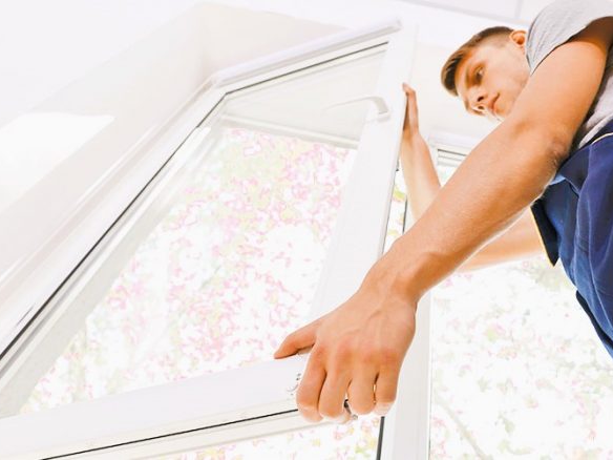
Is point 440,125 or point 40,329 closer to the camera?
point 40,329

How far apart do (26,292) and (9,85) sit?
0.41 meters

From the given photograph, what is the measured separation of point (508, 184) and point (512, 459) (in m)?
1.00

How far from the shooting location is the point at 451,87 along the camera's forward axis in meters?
1.34

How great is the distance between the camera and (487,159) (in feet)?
2.20

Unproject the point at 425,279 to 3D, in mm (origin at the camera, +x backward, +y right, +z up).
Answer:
(-615, 125, -52)

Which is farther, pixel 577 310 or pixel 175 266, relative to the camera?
pixel 577 310

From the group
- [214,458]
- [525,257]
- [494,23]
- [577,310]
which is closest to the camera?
[214,458]

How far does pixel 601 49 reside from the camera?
76cm

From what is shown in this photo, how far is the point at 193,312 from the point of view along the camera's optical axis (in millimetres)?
1317

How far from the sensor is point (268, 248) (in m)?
1.42

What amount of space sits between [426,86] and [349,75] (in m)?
0.35

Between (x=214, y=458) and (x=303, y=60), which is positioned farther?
(x=303, y=60)

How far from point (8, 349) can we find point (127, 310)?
0.23 meters

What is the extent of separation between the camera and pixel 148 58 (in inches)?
66.5

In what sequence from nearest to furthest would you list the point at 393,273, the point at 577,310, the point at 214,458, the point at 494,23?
1. the point at 393,273
2. the point at 214,458
3. the point at 577,310
4. the point at 494,23

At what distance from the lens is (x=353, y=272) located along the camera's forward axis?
2.86 ft

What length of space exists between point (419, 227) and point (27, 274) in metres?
0.89

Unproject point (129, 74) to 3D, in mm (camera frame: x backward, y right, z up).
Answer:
(-1591, -441, 396)

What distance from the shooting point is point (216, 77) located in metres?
1.97

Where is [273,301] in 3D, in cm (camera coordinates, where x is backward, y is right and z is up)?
(-123, -6, -15)

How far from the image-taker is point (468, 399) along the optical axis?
1475 millimetres

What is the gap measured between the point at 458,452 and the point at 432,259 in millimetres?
924
